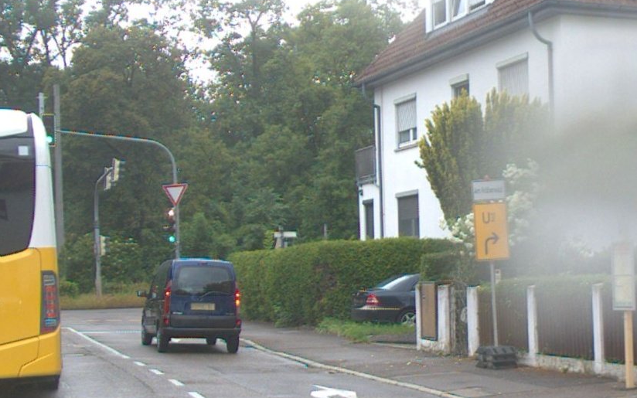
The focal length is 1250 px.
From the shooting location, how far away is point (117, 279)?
67392 mm

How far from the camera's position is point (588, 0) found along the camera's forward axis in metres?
30.2

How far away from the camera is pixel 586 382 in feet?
55.6

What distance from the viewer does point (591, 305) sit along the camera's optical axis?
17.9m

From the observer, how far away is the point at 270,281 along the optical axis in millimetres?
34905

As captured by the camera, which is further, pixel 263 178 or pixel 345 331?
pixel 263 178

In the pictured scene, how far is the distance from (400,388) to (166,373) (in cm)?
419

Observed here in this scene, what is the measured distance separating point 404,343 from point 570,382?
36.6 feet

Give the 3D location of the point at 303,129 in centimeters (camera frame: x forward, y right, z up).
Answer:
(7997, -88, 418)

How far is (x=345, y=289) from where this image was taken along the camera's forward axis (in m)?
31.4

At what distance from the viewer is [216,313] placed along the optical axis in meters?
25.3

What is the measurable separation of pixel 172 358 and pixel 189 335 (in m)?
0.89

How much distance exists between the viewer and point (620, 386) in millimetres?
16027

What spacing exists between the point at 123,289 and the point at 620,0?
34663mm

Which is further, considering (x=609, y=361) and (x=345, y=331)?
(x=345, y=331)

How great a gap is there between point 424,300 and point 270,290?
1108 cm

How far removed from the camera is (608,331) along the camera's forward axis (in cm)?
1742

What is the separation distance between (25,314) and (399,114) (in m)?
26.6

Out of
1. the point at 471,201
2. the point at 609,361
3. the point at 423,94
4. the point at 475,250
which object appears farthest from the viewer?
the point at 423,94

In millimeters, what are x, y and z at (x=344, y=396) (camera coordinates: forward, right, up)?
(16414, 336, -2477)

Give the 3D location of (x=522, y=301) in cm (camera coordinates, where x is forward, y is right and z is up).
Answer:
(2024, 333, -158)

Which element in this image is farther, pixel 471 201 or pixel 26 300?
pixel 471 201

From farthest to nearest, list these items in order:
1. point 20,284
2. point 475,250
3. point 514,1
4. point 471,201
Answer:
point 514,1 > point 475,250 > point 471,201 > point 20,284
